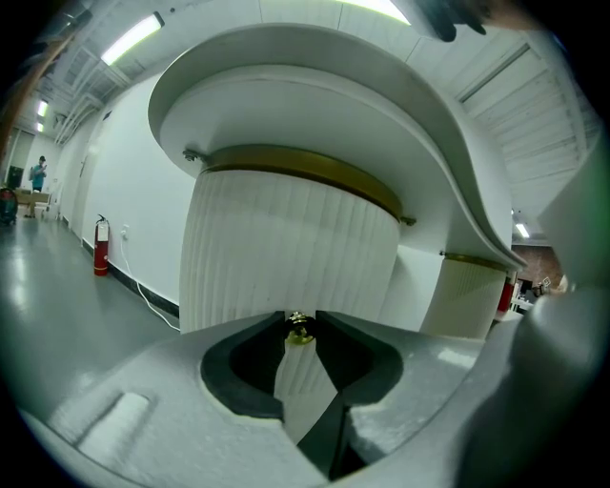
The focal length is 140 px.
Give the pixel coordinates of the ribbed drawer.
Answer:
[285, 242]

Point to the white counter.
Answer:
(314, 114)

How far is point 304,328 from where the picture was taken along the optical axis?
105 millimetres
